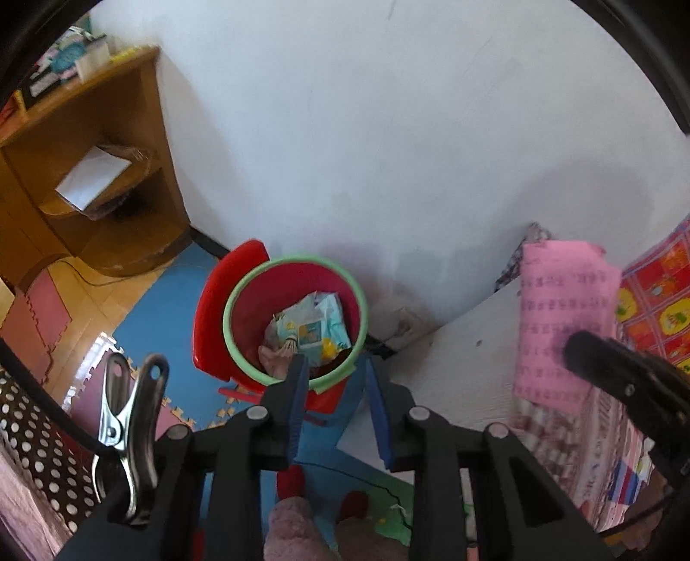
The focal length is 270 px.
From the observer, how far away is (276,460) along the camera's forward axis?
6.6 cm

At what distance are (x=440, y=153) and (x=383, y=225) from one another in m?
0.188

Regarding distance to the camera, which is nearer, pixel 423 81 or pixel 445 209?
pixel 423 81

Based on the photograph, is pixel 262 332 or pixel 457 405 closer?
pixel 457 405

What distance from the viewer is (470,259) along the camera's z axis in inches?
16.80

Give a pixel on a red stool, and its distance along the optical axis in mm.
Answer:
(215, 311), 438 mm

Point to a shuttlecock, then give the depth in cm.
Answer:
[290, 346], 57.7 cm

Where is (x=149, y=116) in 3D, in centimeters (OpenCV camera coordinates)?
(-47.1, -45.8, 43.4)

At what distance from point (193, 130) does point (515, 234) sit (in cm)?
70.3

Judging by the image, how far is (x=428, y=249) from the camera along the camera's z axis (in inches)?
18.35

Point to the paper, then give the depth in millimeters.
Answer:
[560,319], 87 millimeters

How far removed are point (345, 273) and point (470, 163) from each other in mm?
285

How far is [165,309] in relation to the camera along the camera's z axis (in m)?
0.855

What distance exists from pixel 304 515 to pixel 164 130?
1.119 metres

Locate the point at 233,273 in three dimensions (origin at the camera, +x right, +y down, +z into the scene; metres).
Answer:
(-0.186, -0.041, 0.468)

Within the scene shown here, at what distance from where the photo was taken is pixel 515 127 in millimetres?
218

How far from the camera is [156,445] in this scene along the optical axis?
0.054 meters

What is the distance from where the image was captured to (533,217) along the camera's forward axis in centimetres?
29.5

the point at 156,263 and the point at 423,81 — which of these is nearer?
the point at 423,81

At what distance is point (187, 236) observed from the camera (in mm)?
923
